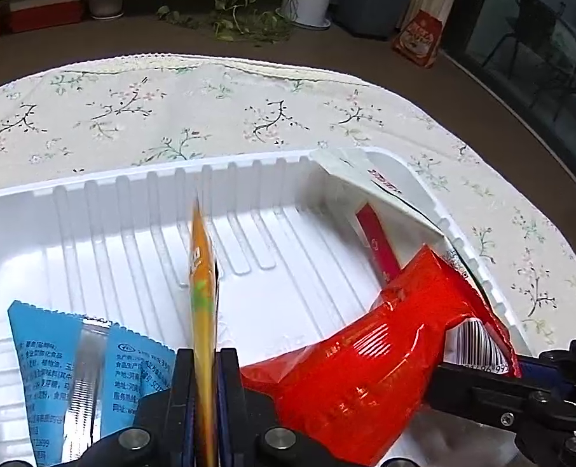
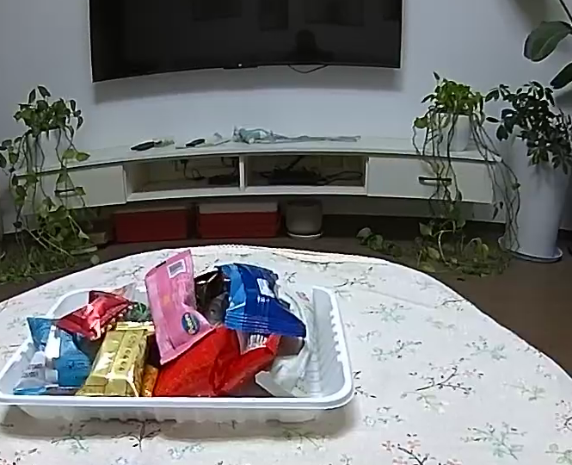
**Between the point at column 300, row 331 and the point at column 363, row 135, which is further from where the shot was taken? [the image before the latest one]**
The point at column 363, row 135

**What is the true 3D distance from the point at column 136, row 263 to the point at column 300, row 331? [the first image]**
92 mm

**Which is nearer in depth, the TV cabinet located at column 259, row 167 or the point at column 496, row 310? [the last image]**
The point at column 496, row 310

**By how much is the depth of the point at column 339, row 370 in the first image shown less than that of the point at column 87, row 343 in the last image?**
237 mm

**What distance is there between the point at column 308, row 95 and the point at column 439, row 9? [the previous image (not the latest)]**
2109 mm

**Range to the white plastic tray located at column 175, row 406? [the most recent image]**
317 mm

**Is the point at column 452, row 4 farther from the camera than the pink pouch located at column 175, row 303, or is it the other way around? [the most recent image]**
The point at column 452, row 4

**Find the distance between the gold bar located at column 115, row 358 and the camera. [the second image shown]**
371 mm

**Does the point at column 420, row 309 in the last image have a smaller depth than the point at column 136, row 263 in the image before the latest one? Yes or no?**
No

